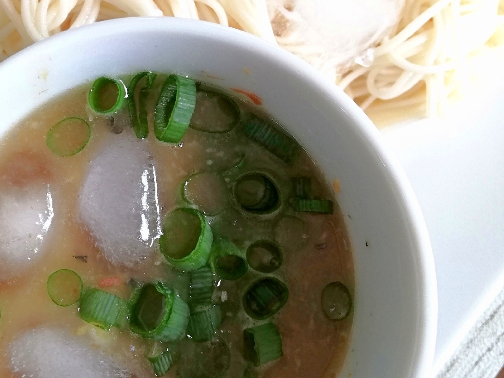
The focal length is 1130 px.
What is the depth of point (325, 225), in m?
0.221
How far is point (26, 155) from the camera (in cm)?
22.4
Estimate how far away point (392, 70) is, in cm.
27.0
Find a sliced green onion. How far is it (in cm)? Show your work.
Pixel: (174, 108)
Opposite edges: (165, 142), (182, 76)
Apparent size = sqrt((182 - 165)**2 + (142 - 76)**2) = 68 px
Real size ~ 1.3 cm
Depth = focal length * real size / apparent size = 1130 * 1.3 / 68 = 21.6 cm
